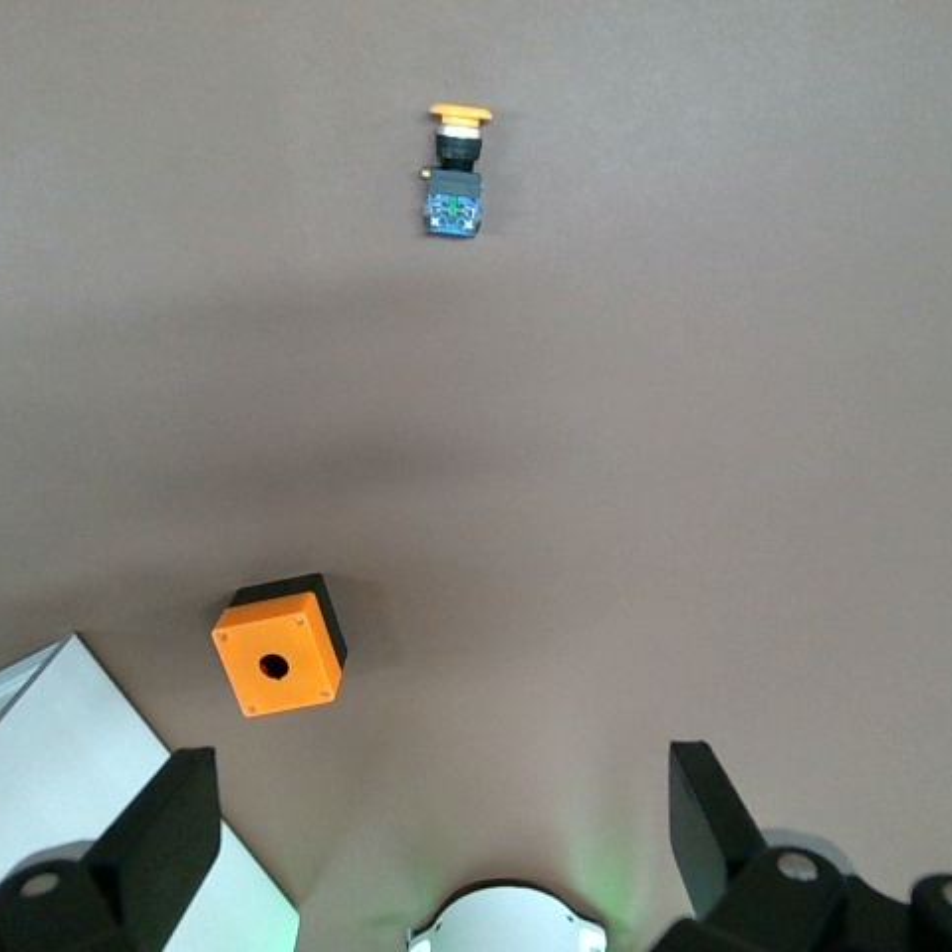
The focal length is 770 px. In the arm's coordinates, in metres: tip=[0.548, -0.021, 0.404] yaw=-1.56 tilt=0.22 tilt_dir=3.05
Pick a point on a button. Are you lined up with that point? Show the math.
Button: at (455, 167)
Where the gripper would land: (485, 374)
Error right in the picture ≈ -0.016 m
Error up in the picture ≈ 0.137 m
Picture right, in the arm's axes = (cos(yaw), sin(yaw)) = (cos(-1.56), sin(-1.56)) = (0.011, -1.000)
Picture up, in the arm's axes = (-sin(yaw), cos(yaw)) = (1.000, 0.011)
Move = error right · picture right + error up · picture up = -0.016 · (0.011, -1.000) + 0.137 · (1.000, 0.011) = (0.137, 0.018) m
Goal = tip + move = (0.548, -0.021) + (0.137, 0.018) = (0.685, -0.003) m
Length of the move = √(0.137² + 0.018²) = 0.138 m
Lined up (within 0.02 m)? 0.138 ≥ 0.02, so no
